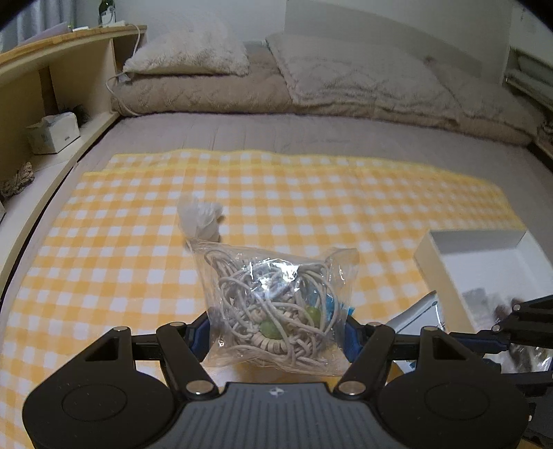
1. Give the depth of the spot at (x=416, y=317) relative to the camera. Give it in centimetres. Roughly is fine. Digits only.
19
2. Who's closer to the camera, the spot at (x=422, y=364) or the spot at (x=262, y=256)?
spot at (x=422, y=364)
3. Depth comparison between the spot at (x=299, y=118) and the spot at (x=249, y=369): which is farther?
spot at (x=299, y=118)
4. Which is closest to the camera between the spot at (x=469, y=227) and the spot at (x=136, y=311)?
spot at (x=136, y=311)
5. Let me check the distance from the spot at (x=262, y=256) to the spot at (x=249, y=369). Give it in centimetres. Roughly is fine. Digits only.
13
